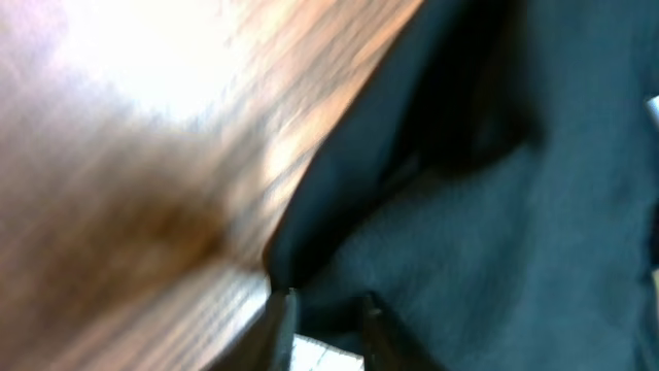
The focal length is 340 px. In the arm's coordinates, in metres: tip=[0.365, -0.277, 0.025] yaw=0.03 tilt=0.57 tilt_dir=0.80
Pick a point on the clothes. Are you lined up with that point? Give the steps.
Clothes: pixel (494, 206)
Going straight down, the gripper lands at: (293, 271)
Gap right in the image ~ 0.091 m
Gap up in the image ~ 0.021 m
Image right, in the arm's axes = (cos(yaw), sin(yaw)) = (cos(0.03), sin(0.03)) = (1.000, 0.030)
Image up, in the arm's axes = (-sin(yaw), cos(yaw)) = (-0.030, 1.000)
Move = gap right * image right + gap up * image up = 0.091 * (1.000, 0.030) + 0.021 * (-0.030, 1.000) = (0.090, 0.024) m
New position = tip + move = (0.365, -0.277) + (0.090, 0.024) = (0.455, -0.253) m
Distance to move = sqrt(0.090**2 + 0.024**2) = 0.093 m
Lined up (within 0.02 m)? 0.093 >= 0.02, so no
